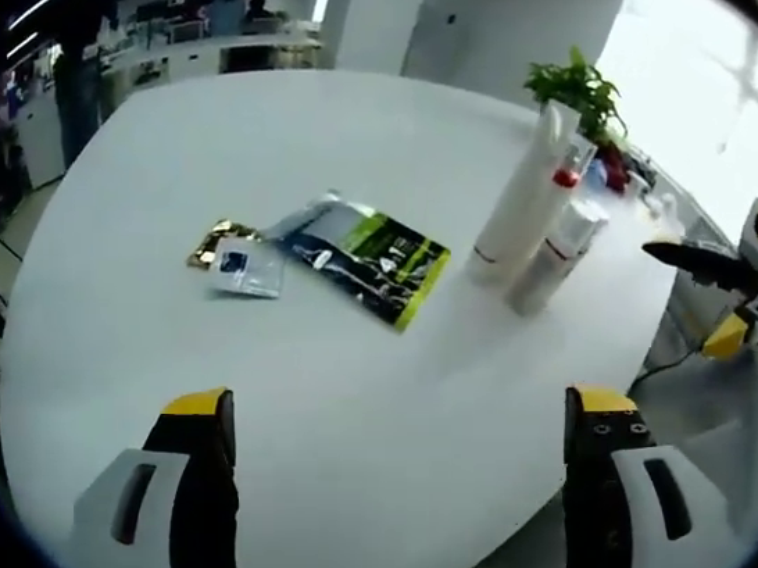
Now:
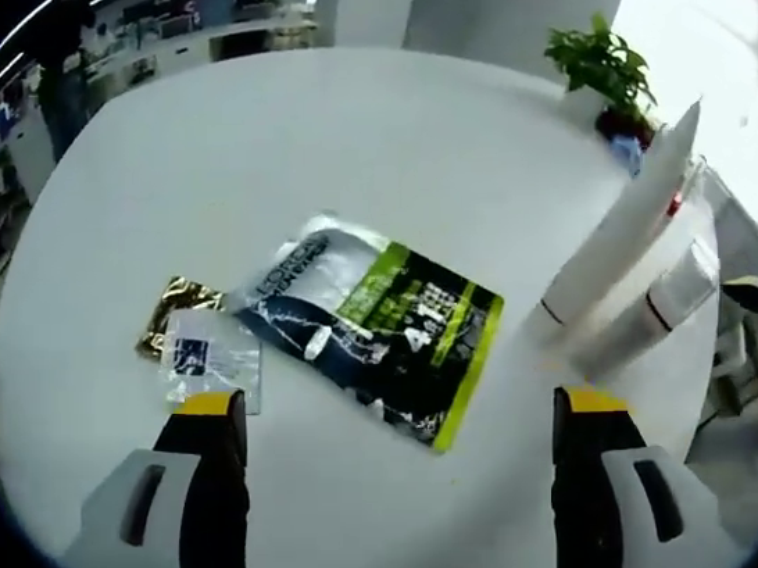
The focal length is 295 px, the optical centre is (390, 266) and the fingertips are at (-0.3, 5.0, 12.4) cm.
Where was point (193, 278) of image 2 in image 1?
[234, 221]
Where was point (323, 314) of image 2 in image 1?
[327, 245]
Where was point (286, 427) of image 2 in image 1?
[296, 306]
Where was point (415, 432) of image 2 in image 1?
[383, 314]
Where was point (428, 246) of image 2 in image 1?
[400, 216]
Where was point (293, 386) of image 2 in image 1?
[303, 283]
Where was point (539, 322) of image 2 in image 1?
[474, 263]
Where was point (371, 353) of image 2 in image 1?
[356, 269]
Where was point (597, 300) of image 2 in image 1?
[512, 244]
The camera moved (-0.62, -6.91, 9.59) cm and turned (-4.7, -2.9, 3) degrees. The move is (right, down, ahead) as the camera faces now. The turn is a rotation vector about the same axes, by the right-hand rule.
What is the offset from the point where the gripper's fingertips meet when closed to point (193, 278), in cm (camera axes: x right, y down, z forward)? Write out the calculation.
Match in image 1: (234, 221)
Lens distortion: too large to triangulate
Estimated depth ≈ 17.7 cm
Right of the camera ≈ -14.2 cm
Down from the camera ≈ 0.8 cm
From the fingertips = (right, down, depth) − fingertips = (-14.2, 0.8, 17.7) − (-0.3, 5.0, 12.4) = (-13.9, -4.2, 5.3) cm
Between the fingers? no
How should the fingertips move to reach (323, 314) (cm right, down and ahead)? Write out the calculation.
Match in image 1: (327, 245)
Lens distortion: small
Corrected for the turn = (327, 245) rotated by (4.7, 2.9, -3) degrees = (340, 224)
Shift in y = 224 − 314 = -90 px
Pixels from centre = 224 − 266 = -42 px
Depth = (focal length × move down − pixels from centre × move ahead) / shift = (295 × (-6.91) − (-42) × 9.59) / (-90) = (-2038.45 − (-402.78)) / (-90) = -1635.67 / (-90) = 18.2 cm
Right of the camera ≈ -4.3 cm
Down from the camera ≈ 3.0 cm
From the fingertips = (right, down, depth) − fingertips = (-4.3, 3.0, 18.2) − (-0.3, 5.0, 12.4) = (-4.0, -2.0, 5.8) cm
Between the fingers? no
